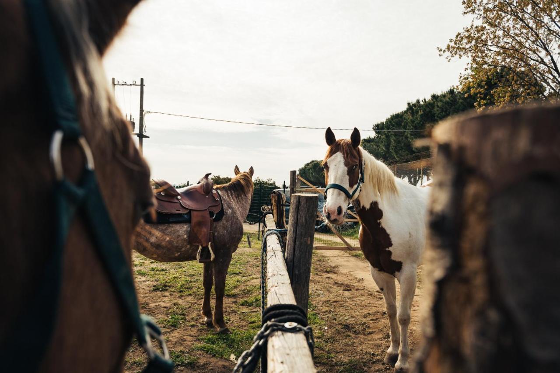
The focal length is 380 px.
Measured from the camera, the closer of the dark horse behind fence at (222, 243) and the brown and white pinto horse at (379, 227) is the brown and white pinto horse.
